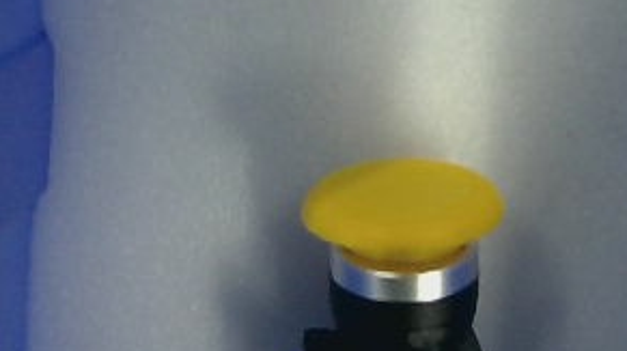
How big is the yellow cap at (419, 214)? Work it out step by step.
Actual span ≈ 3.9 cm
Edges: (302, 214), (503, 214)
Span in the image = 503 − 302 = 201 px
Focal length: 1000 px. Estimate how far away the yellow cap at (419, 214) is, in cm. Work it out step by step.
Distance from the camera = focal length × actual span ÷ span in the image = 1000 × 3.9 ÷ 201 = 19.4 cm
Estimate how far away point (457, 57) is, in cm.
20.8
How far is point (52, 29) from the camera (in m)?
0.20
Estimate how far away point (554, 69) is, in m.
0.21
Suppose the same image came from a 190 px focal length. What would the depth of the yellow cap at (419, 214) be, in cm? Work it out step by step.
Distance from the camera = focal length × actual span ÷ span in the image = 190 × 3.9 ÷ 201 = 3.7 cm
